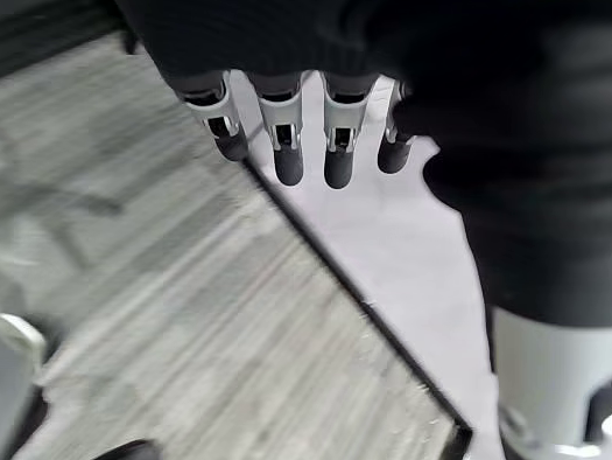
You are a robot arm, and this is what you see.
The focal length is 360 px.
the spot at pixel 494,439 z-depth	79 cm
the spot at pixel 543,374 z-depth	9 cm
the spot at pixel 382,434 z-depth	76 cm
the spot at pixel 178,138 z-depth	70 cm
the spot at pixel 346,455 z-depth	72 cm
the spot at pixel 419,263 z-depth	70 cm
